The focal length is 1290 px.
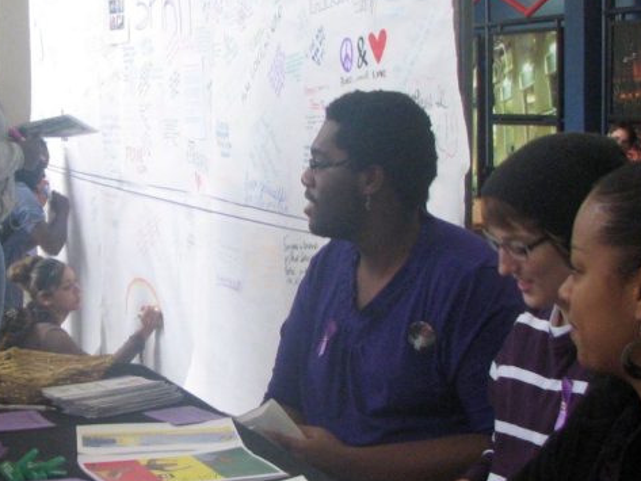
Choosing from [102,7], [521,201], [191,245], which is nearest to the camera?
[521,201]

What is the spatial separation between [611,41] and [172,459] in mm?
7173

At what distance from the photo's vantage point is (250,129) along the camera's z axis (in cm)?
347

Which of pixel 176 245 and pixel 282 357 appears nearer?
pixel 282 357

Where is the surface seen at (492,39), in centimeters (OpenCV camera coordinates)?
(127, -148, 974)

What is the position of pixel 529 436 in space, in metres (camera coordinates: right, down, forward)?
(0.30, 0.28, 1.89)

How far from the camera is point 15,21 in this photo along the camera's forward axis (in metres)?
6.38

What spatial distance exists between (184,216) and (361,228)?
1.74 meters

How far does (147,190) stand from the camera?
14.4 ft

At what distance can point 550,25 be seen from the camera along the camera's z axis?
955cm

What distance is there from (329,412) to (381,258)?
0.98 feet

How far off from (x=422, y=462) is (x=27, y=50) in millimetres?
4806

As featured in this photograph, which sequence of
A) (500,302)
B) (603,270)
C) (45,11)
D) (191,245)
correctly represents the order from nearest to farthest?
(603,270), (500,302), (191,245), (45,11)

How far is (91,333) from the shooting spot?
5195mm

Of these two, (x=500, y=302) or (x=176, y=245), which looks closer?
(x=500, y=302)

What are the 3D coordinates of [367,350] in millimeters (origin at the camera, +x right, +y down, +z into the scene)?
(84, 195, 2311)

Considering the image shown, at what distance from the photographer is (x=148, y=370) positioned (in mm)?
2651

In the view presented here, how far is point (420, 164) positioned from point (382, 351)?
14.0 inches

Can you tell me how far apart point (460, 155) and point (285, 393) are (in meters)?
0.58

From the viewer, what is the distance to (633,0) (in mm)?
11410

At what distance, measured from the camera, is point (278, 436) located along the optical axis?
2.18 metres

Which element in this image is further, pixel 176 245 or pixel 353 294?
pixel 176 245

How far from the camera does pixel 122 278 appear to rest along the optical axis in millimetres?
4733
